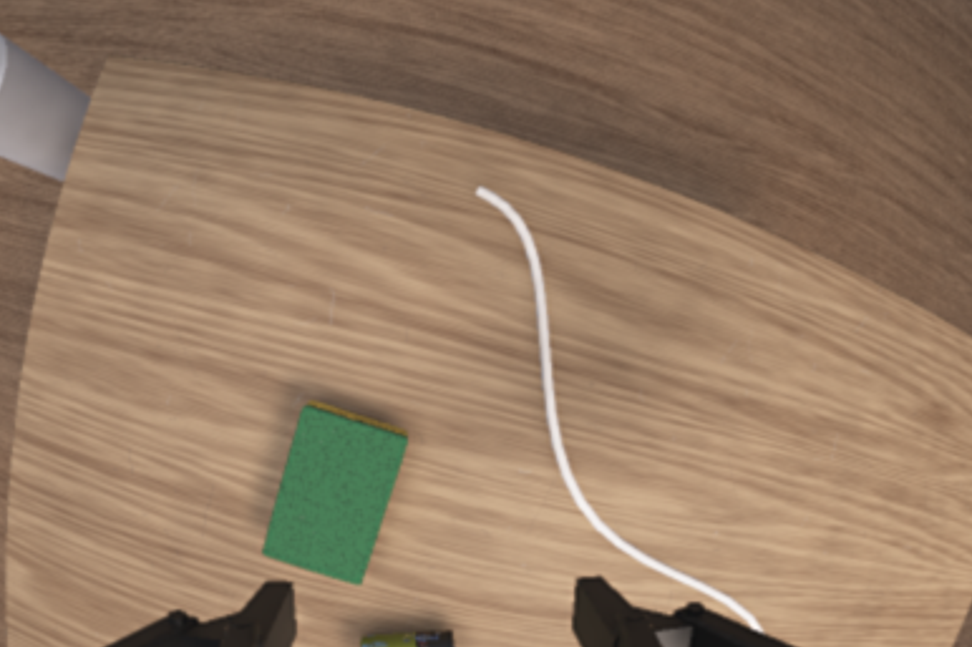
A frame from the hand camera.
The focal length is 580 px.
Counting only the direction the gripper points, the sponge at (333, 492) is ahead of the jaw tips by 194 millimeters.
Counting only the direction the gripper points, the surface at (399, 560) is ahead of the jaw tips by 222 millimeters.
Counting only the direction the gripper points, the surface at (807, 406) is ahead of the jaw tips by 226 millimeters.
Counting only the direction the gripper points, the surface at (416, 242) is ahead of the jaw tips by 219 millimeters.
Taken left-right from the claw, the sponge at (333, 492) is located 53 millimeters left.
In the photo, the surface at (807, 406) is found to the right of the gripper.
